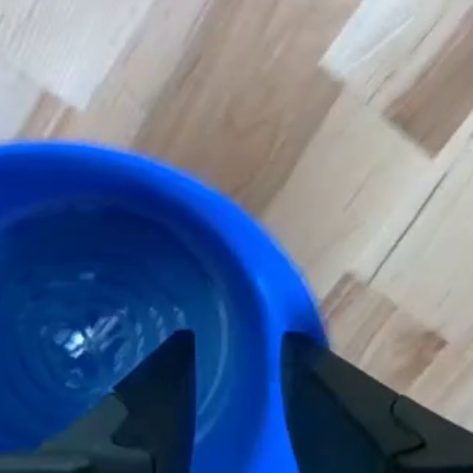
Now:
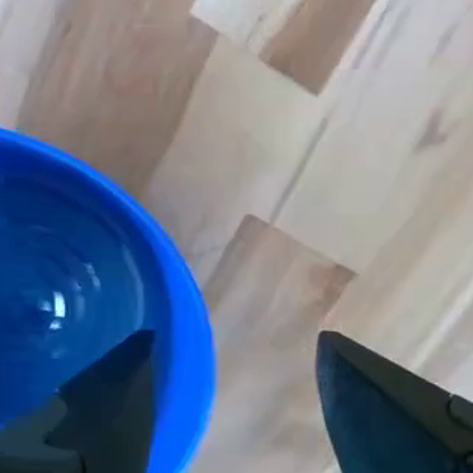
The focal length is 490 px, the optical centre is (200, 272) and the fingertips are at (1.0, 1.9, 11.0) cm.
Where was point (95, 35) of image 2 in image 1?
[221, 74]
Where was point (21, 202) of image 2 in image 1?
[120, 233]
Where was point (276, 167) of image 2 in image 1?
[382, 227]
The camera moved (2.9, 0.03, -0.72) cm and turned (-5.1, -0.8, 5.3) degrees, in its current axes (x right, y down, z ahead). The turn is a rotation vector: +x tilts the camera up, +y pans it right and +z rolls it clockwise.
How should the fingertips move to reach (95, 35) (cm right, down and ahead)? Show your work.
In image 1: (221, 74)
Lens distortion: small
Corrected for the turn = (221, 74) rotated by (5.1, 0.8, -5.3) degrees = (208, 20)
Parallax in x = 208 - 95 = 113 px
Pixels from centre = 208 - 200 = 8 px
Depth = (focal length × move right - pixels from centre × move ahead) / parallax = (490 × 2.9 - 8 × (-0.72)) / 113 = (1421 - (-5.76)) / 113 = 1426.76 / 113 = 12.6 cm
Right of the camera = (x - centre x) × depth / focal length = (95 - 200) × 12.6 / 490 = -2.7 cm
Down from the camera = (y - centre y) × depth / focal length = (35 - 272) × 12.6 / 490 = -6.1 cm
From the fingertips = (right, down, depth) - fingertips = (-2.7, -6.1, 12.6) - (1.0, 1.9, 11.0) = (-3.7, -8.0, 1.6) cm
Would the fingertips close on that exact spot? no
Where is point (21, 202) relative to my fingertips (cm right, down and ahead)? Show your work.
In image 1: (120, 233)
Lens distortion: small
Corrected for the turn = (120, 233) rotated by (5.1, 0.8, -5.3) degrees = (121, 196)
Parallax in x = 121 - 21 = 100 px
Pixels from centre = 121 - 200 = -79 px
Depth = (focal length × move right - pixels from centre × move ahead) / parallax = (490 × 2.9 - (-79) × (-0.72)) / 100 = (1421 - 56.88) / 100 = 1364.12 / 100 = 13.6 cm
Right of the camera = (x - centre x) × depth / focal length = (21 - 200) × 13.6 / 490 = -5.0 cm
Down from the camera = (y - centre y) × depth / focal length = (202 - 272) × 13.6 / 490 = -1.9 cm
From the fingertips = (right, down, depth) - fingertips = (-5.0, -1.9, 13.6) - (1.0, 1.9, 11.0) = (-6.0, -3.8, 2.6) cm
Would the fingertips close on that exact spot? no
